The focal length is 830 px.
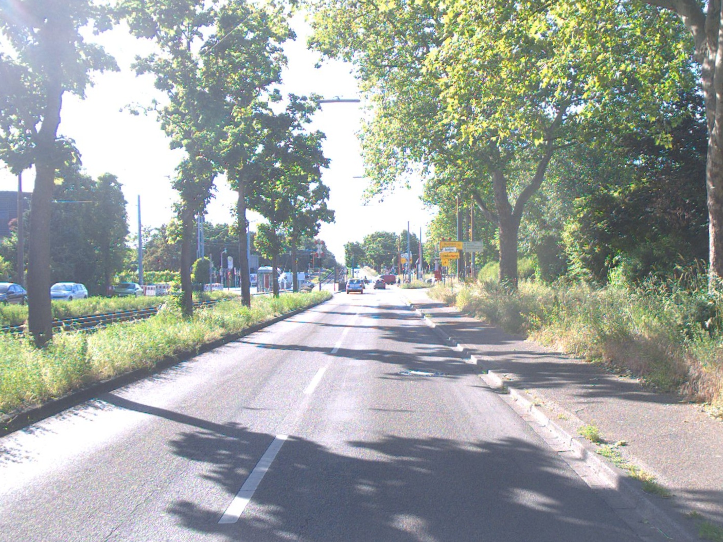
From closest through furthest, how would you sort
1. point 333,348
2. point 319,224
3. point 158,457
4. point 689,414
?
point 158,457 → point 689,414 → point 333,348 → point 319,224

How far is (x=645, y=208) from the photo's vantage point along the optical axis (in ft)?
85.2

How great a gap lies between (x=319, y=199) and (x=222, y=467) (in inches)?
1802

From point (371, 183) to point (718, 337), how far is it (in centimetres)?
2691

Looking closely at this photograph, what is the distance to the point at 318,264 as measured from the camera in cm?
6643

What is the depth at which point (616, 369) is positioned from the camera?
12082 mm

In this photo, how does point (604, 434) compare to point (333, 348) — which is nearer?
point (604, 434)

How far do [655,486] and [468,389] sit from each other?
5.61 metres

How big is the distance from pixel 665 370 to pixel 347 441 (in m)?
4.60

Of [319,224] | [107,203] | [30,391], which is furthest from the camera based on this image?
[107,203]

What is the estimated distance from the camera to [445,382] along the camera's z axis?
12102mm

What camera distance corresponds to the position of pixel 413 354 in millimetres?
16363

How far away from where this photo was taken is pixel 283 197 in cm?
4199

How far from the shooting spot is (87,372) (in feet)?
36.9

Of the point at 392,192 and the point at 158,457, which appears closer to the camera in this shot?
the point at 158,457

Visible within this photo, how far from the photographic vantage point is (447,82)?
16.5m

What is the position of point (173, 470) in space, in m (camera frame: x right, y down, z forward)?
(-1.49, 1.51, 6.68)

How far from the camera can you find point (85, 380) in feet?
36.4

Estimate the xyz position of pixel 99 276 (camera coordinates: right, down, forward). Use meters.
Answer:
(-23.26, 0.46, 75.20)

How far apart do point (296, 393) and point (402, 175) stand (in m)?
27.6

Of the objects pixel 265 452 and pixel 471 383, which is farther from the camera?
pixel 471 383

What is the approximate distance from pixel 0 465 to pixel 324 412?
363cm

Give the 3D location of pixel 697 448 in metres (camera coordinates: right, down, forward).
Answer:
(2.82, 1.42, 6.81)
